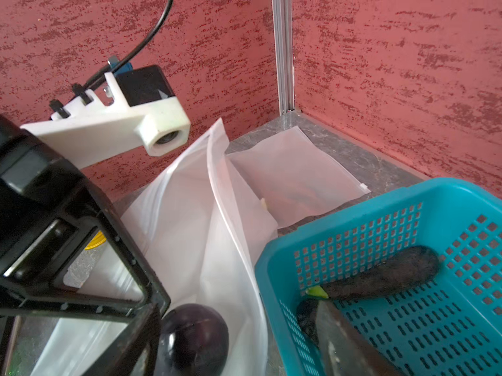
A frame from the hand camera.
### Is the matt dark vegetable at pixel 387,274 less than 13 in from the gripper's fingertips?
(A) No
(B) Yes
B

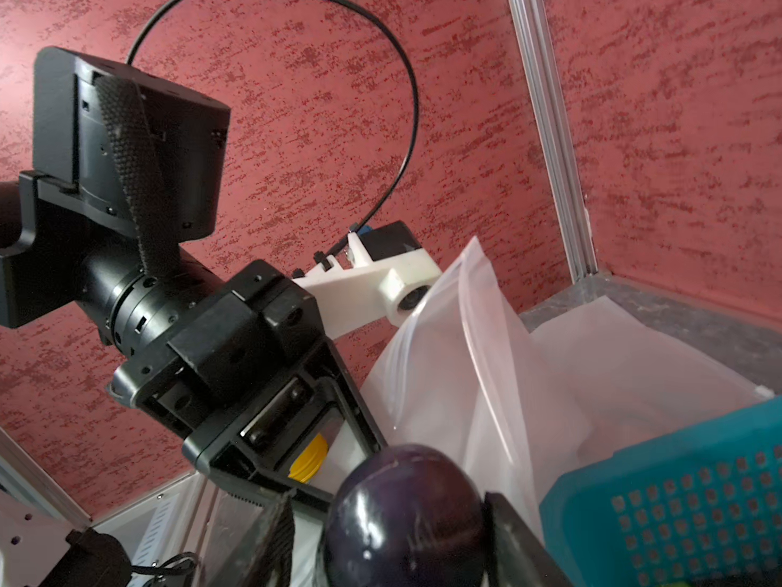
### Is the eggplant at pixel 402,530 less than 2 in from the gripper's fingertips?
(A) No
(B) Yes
B

